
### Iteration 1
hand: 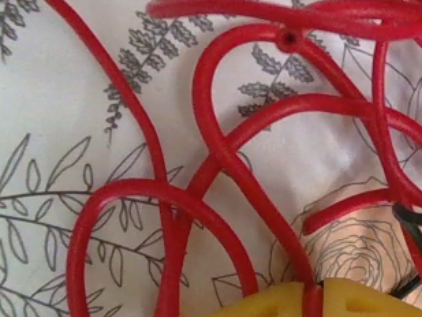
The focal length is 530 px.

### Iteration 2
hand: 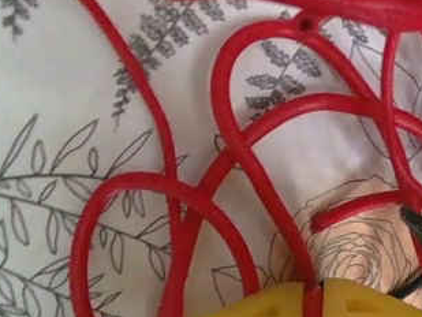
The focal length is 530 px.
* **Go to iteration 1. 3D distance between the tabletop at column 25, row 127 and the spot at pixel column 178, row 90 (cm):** 2
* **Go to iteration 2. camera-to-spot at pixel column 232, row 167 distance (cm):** 9
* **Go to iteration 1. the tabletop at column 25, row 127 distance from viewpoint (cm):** 8
